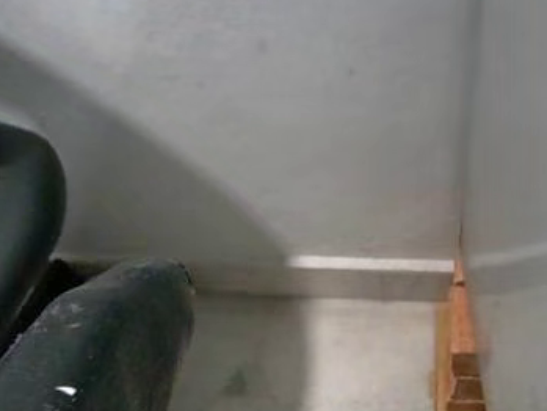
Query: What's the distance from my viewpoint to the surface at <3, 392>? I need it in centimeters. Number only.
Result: 6.2
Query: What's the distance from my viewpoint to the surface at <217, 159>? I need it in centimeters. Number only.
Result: 81.0
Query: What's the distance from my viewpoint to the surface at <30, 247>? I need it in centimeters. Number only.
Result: 56.8
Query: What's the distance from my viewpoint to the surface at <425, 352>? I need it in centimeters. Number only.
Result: 88.7
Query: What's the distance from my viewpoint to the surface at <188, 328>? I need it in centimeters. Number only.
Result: 10.2
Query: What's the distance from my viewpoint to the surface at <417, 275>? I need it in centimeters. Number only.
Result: 88.8
